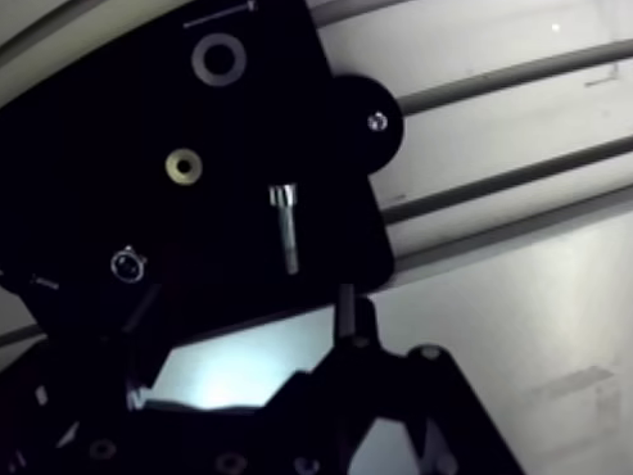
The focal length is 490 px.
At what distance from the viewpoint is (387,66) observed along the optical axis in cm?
20.1

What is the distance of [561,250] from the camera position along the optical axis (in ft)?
0.749

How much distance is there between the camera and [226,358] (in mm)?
268

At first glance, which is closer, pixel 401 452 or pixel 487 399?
pixel 487 399

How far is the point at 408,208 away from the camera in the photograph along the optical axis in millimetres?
236

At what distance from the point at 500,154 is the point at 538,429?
0.657 feet

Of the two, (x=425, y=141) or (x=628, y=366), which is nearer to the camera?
(x=425, y=141)

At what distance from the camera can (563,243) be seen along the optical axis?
0.226m

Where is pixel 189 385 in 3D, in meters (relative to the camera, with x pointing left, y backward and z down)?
(0.077, -0.280, 0.089)

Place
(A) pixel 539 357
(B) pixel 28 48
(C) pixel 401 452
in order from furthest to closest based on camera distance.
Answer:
(C) pixel 401 452 > (A) pixel 539 357 > (B) pixel 28 48

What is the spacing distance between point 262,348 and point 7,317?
6.83 inches

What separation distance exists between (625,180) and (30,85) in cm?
30.8

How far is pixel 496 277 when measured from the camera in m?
0.237

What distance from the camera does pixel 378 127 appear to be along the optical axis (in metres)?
0.203

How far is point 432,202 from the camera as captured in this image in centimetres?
23.4

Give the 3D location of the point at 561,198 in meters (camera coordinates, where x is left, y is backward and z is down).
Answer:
(-0.126, -0.230, -0.021)

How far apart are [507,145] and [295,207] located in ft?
0.339

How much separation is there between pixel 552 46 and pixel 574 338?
0.167 meters

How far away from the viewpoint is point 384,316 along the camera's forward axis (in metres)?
0.251

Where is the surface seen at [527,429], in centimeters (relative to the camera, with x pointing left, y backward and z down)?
(-14.3, -29.6, 13.1)

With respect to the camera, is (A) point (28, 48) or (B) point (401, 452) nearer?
(A) point (28, 48)

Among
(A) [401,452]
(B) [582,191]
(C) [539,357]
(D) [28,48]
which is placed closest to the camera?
(D) [28,48]

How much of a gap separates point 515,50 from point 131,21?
6.69 inches
